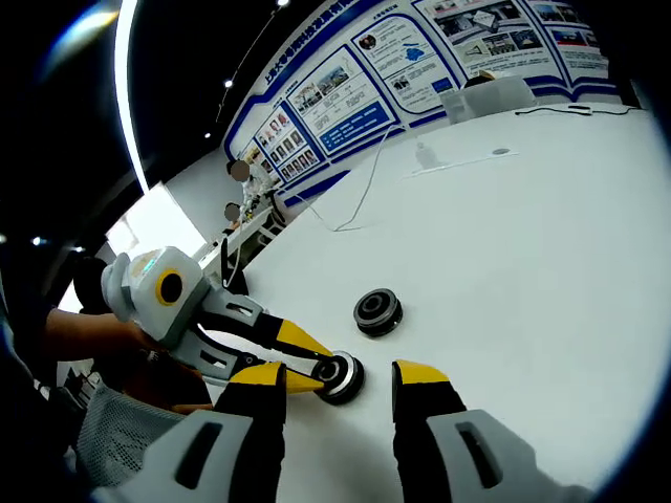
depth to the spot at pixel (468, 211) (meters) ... 0.248
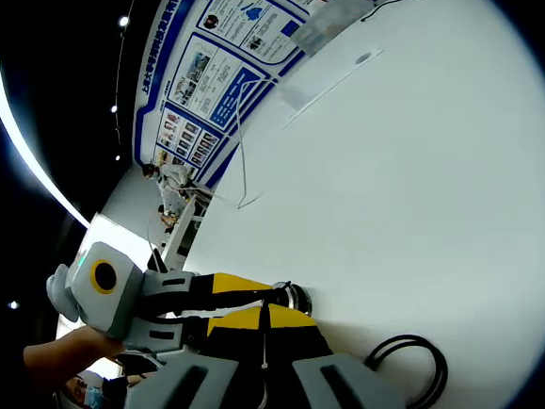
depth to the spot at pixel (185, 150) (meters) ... 3.176
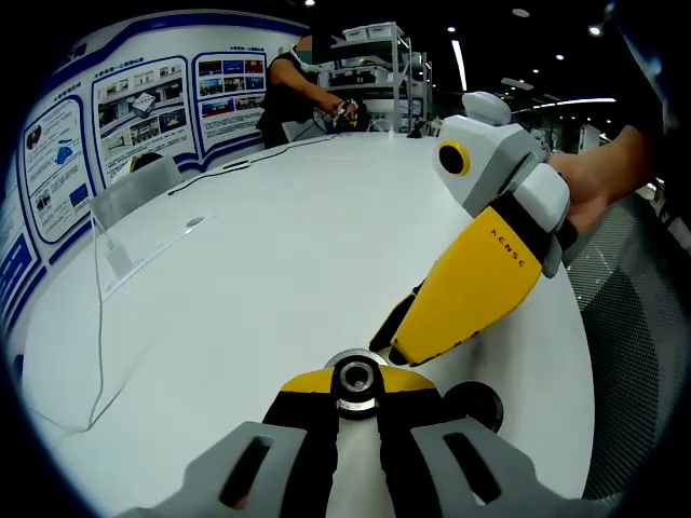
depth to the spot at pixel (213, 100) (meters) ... 1.445
